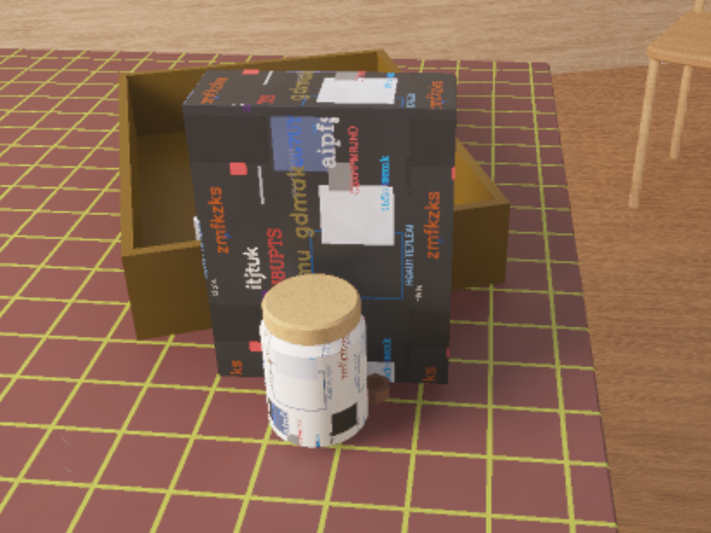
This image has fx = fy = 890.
How far off is the jar at [315, 360] from whoever took this picture, in centimeters? Answer in a sentence.
=> The camera is 53.6 cm from the jar at [315, 360].
the depth at the box at [327, 205], in centimeters? Answer in a sentence.
=> The box at [327, 205] sits about 56.2 cm away.
Q: distance between the box at [327, 205] and the jar at [315, 360], in centimeters? Tell me briefly.
=> 9.9 cm or so.
Roughly how far is the spot at [63, 135] from the spot at [9, 307] in the actual scene, in centimeters? Tell me briefly.
=> Looks like 35.1 cm.
Am I right that the spot at [329, 433] is closer to the camera than the spot at [9, 307], or not? Write 1 for yes and 0 for no.
=> 1
What's the extra depth of the spot at [63, 135] beyond the spot at [438, 289], in centimeters? Answer in a sentence.
=> My estimate is 43.7 cm.
What's the camera's distance to the spot at [486, 231], in centimeters? Tell me briefly.
=> 70.9 cm from the camera.
Quick one: depth of the spot at [289, 106], in centimeters? Tell me briefly.
=> 53.0 cm from the camera.
